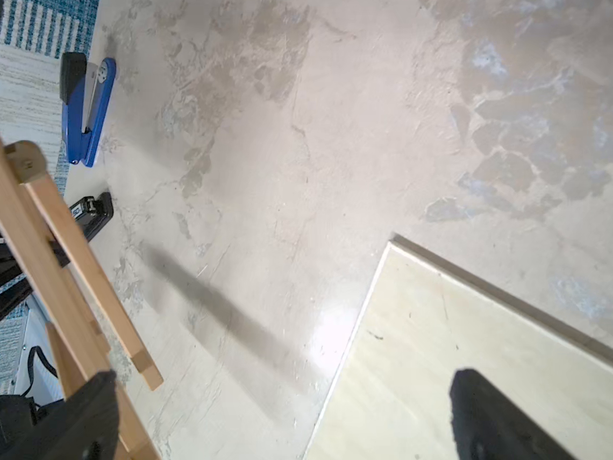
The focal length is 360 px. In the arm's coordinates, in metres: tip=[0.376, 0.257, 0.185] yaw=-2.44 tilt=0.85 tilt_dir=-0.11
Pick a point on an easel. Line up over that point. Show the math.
Easel: pixel (36, 225)
Where the gripper would land: (450, 303)
Gap right in the image ≈ -0.174 m
Gap up in the image ≈ 0.042 m
Image right, in the arm's axes = (cos(yaw), sin(yaw)) = (cos(-2.44), sin(-2.44)) = (-0.764, -0.645)
Image up, in the arm's axes = (-sin(yaw), cos(yaw)) = (0.645, -0.764)
Move = gap right × image right + gap up × image up = -0.174 × (-0.764, -0.645) + 0.042 × (0.645, -0.764) = (0.160, 0.080) m
Goal = tip + move = (0.376, 0.257) + (0.160, 0.080) = (0.536, 0.337) m
Length of the move = √(0.160² + 0.080²) = 0.179 m
Lined up before moving (within 0.02 m)? 0.179 ≥ 0.02, so no
